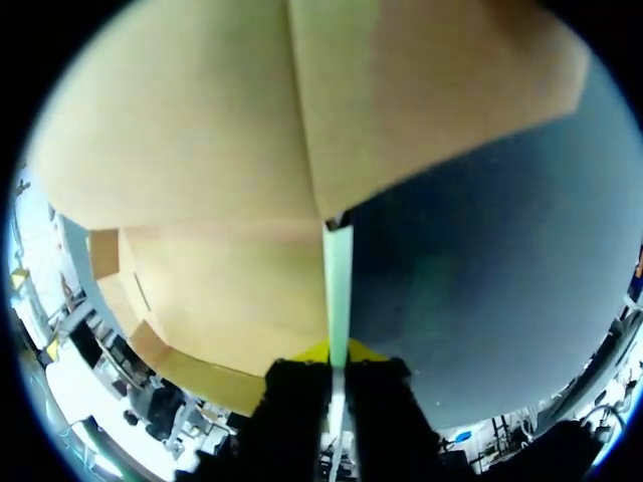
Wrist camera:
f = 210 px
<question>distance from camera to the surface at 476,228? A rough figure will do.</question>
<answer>82 mm</answer>
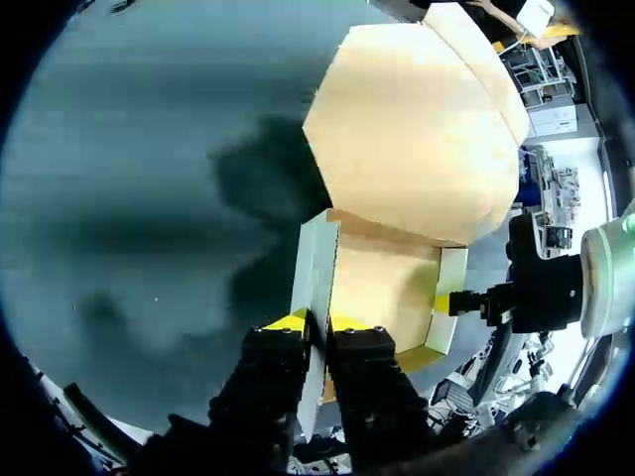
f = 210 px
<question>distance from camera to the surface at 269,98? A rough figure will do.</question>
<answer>143 mm</answer>
